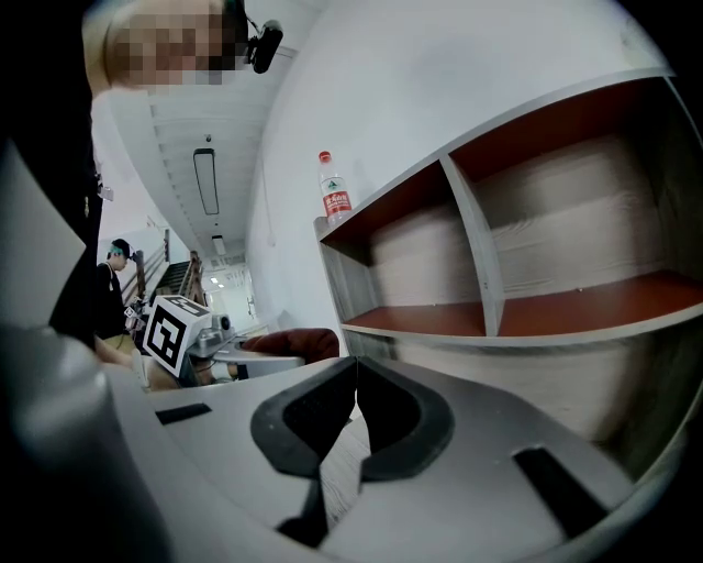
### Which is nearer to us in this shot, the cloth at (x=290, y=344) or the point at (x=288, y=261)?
the cloth at (x=290, y=344)

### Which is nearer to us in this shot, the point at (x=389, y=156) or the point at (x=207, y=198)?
the point at (x=389, y=156)

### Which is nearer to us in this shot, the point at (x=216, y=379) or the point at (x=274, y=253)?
the point at (x=216, y=379)

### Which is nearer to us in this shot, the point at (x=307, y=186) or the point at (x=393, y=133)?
the point at (x=393, y=133)

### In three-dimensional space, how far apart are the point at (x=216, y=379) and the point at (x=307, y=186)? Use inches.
roughly 29.2 inches

